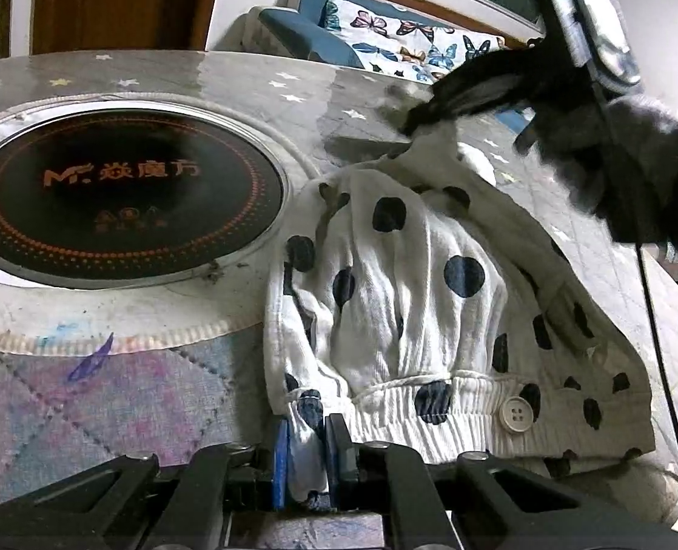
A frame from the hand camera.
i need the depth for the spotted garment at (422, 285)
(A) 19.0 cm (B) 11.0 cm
A
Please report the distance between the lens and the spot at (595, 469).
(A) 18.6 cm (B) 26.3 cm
A
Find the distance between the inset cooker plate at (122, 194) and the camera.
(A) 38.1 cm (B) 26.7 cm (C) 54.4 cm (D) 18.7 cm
B
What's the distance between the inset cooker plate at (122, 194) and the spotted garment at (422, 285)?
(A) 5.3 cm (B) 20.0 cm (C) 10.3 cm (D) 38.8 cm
B
